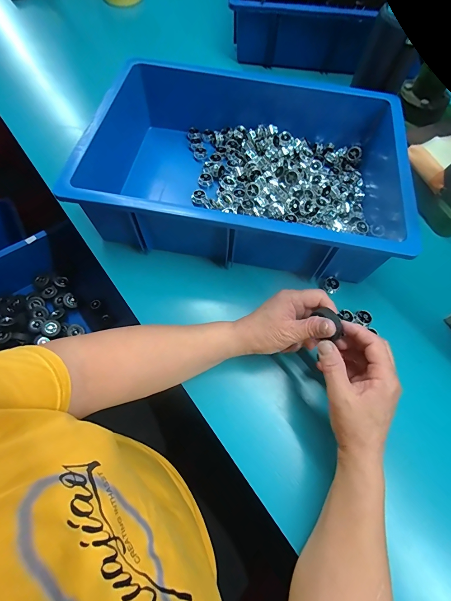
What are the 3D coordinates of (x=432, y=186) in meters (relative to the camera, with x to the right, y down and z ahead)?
(0.342, -0.187, 0.488)

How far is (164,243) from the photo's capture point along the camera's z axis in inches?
16.90

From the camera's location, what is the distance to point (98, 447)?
25.5 cm

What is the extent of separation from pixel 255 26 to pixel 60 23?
1.984ft

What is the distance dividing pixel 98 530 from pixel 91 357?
154 millimetres

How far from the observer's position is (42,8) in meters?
0.835

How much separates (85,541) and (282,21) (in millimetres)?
891

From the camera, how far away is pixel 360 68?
1.686 feet

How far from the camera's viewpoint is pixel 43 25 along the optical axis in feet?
2.753

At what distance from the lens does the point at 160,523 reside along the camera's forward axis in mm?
265

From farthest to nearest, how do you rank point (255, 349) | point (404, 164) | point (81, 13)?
point (81, 13) → point (404, 164) → point (255, 349)

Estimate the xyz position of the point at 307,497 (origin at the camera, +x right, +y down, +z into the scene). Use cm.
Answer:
(9.0, 21.8, 32.7)

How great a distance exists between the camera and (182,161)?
0.545m

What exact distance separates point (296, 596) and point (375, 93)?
0.671 metres

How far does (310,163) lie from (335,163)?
0.056m

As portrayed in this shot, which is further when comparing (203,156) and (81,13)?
(81,13)

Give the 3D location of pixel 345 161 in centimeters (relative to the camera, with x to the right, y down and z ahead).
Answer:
(22.3, -25.6, 54.8)

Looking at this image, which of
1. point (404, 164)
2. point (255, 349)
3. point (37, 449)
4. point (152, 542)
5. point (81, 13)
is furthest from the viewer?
point (81, 13)

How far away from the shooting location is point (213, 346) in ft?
1.111

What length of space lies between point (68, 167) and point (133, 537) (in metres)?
0.398

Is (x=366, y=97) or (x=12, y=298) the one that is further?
(x=12, y=298)

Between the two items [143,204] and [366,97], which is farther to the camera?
[366,97]

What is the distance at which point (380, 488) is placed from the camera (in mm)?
275
